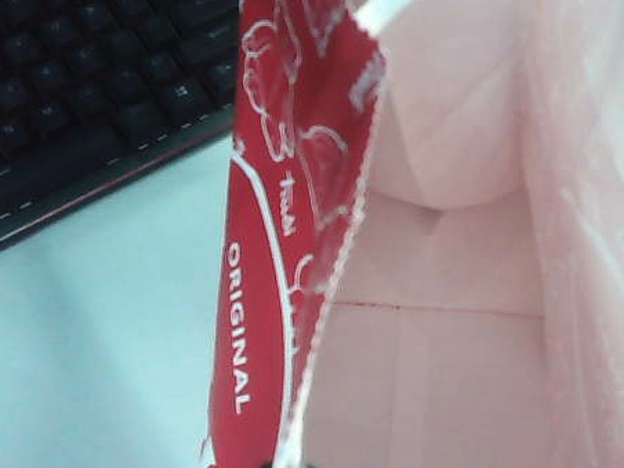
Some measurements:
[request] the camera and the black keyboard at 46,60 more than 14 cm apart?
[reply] yes
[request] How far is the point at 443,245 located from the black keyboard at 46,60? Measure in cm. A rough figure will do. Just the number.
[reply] 22
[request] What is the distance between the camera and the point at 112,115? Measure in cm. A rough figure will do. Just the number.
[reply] 32
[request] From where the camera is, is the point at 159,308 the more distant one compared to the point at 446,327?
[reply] yes
